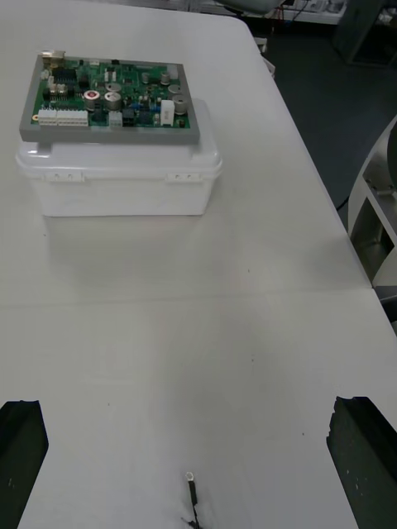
How wide do my fingers need to spread to hold the round capacitor @ column 111, row 100? Tell me briefly.
Around 1.8 centimetres across.
How far does the camera sit from the round capacitor @ column 111, row 100? Tell me briefly.
Looks like 36.3 centimetres.
